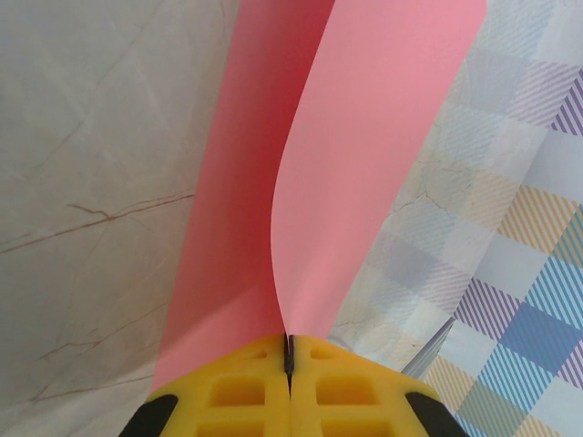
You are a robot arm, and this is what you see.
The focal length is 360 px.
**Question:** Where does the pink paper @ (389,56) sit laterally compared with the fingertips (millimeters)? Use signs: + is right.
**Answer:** 31

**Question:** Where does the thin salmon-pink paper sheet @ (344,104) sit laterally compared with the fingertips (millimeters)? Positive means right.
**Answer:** 16

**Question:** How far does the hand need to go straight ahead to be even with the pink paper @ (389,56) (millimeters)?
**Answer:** 52

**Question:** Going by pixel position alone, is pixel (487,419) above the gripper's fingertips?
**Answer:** no

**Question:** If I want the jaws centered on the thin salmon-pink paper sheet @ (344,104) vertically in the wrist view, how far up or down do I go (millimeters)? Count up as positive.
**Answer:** 57

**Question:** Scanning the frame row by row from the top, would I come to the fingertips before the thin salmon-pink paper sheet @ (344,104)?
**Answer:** no

